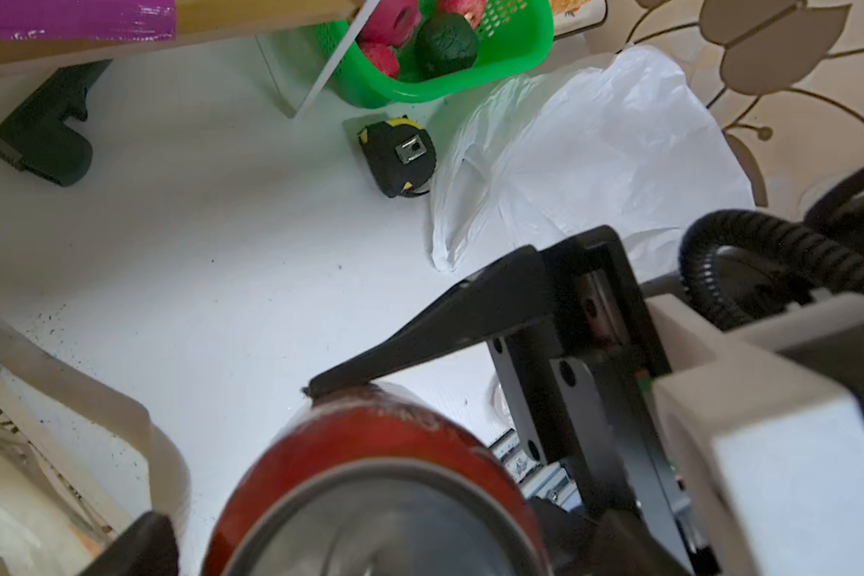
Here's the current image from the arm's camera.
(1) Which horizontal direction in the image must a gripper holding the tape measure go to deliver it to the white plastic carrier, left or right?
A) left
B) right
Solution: B
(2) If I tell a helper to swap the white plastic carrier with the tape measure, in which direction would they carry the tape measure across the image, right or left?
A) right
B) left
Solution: A
